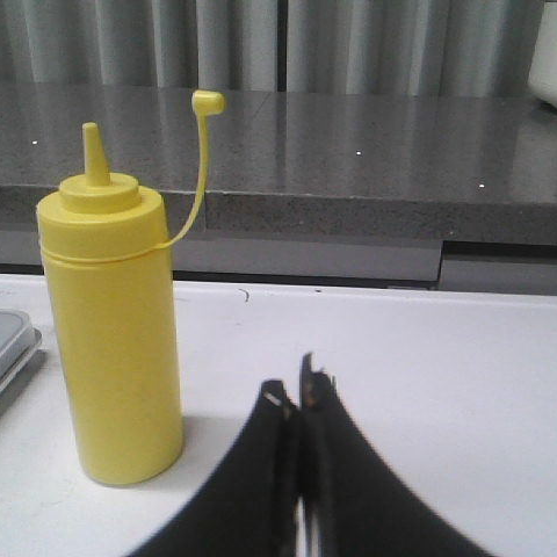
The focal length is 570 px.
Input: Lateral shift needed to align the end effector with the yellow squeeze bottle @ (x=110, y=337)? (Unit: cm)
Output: 9.3 centimetres left, roughly.
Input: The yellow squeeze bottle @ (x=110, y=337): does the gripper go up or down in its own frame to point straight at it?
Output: Shift down.
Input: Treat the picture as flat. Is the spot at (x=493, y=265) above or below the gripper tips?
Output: The spot at (x=493, y=265) appears above the gripper tips in the picture.
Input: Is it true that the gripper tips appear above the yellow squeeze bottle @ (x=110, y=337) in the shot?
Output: No.
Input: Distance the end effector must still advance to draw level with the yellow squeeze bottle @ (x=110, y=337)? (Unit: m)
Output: That'd be 0.159 metres.
